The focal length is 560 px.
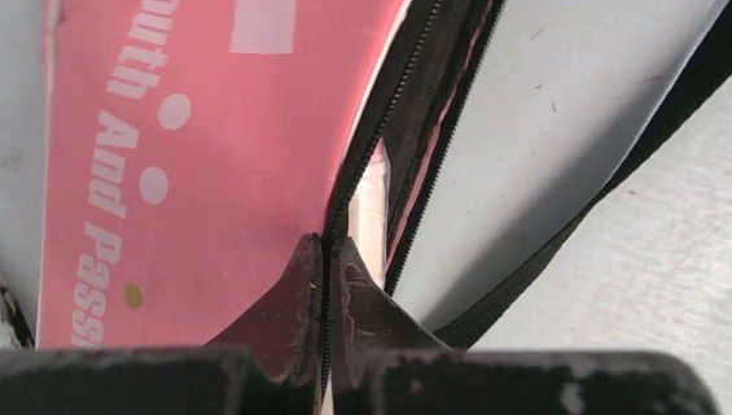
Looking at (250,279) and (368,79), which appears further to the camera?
(250,279)

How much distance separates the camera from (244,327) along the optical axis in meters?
0.09

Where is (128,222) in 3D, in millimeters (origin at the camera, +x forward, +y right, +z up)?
(193, -84, -5)

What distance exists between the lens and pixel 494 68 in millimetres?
196

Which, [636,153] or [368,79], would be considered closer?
[368,79]

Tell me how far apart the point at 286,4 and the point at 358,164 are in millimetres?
54

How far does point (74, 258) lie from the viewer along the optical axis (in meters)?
0.20

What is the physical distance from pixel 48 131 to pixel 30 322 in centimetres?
9.6

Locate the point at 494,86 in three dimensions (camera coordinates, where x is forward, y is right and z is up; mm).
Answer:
(198, 45, 43)

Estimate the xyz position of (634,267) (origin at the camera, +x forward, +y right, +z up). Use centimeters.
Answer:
(20.4, 9.5, -2.1)

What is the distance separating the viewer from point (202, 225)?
0.18 meters

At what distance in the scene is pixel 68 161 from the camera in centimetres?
19.9

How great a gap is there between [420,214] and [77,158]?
129mm

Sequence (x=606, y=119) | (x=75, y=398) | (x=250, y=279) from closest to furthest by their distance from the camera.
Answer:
(x=75, y=398) → (x=250, y=279) → (x=606, y=119)

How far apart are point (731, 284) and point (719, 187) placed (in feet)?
0.11

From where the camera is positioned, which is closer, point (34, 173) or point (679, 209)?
point (679, 209)

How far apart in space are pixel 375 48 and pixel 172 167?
81 mm

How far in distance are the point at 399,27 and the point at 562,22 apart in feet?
0.21

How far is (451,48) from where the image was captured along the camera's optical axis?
7.58 inches

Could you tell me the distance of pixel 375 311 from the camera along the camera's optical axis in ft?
0.31

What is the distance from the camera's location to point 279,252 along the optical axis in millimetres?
168

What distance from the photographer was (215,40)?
17.6 centimetres

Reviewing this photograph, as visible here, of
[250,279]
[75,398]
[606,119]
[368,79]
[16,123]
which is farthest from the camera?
[16,123]
